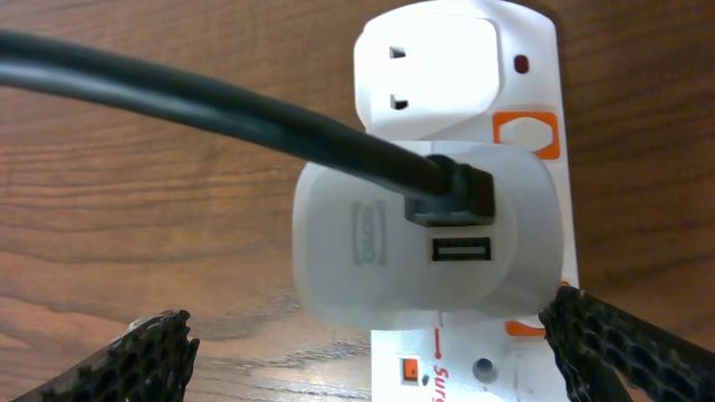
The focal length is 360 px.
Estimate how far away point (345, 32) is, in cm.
16.4
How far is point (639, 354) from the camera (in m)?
0.064
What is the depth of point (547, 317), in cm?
9.0
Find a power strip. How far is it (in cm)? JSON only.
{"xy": [458, 79], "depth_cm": 11.8}
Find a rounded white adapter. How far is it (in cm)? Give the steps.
Position in the image: (388, 271)
Endpoints: (292, 238), (560, 231)
Apparent span = sqrt((560 - 292)**2 + (238 - 231)**2) = 268 px
Physical span ~ 6.6 cm
Distance = focal length * physical span / apparent span = 360 * 6.6 / 268 = 8.9 cm
